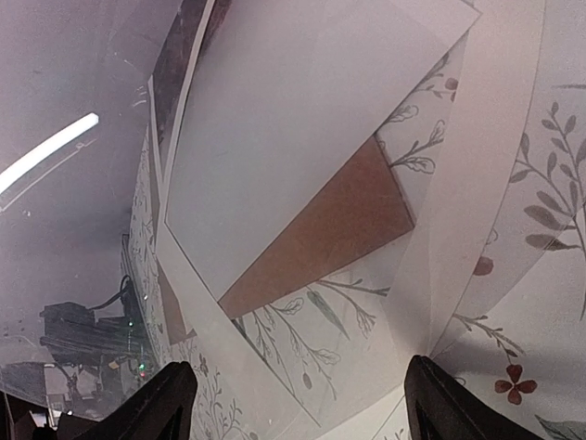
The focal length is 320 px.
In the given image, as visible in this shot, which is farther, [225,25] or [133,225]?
[133,225]

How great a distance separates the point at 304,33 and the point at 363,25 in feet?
0.133

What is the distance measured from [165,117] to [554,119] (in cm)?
37.0

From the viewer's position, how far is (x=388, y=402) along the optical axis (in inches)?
4.05

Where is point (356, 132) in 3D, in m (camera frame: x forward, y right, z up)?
(0.120, 0.025, 0.034)

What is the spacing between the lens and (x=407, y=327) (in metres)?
0.100

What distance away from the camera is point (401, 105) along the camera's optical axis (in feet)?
0.339

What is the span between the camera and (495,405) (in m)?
0.071

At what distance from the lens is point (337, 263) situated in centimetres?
12.7

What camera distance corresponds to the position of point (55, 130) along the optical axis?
0.395 m

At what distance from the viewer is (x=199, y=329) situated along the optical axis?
241mm

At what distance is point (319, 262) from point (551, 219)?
9.2cm

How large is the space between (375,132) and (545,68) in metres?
0.065

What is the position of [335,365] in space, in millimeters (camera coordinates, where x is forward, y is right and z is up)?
(125, 18, -62)

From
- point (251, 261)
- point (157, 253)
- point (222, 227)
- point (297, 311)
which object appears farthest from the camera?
point (157, 253)

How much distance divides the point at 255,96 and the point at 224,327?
151mm

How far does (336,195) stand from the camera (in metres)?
0.128

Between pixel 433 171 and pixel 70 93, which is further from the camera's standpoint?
pixel 70 93

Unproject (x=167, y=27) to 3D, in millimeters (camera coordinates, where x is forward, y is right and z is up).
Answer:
(419, -204, 311)

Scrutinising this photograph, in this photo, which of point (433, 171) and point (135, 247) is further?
point (135, 247)

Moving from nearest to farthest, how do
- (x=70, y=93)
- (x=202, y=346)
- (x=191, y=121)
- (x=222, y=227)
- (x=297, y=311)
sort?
(x=297, y=311) < (x=222, y=227) < (x=202, y=346) < (x=191, y=121) < (x=70, y=93)

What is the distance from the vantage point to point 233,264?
0.642 feet

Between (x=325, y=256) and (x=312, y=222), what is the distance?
17mm
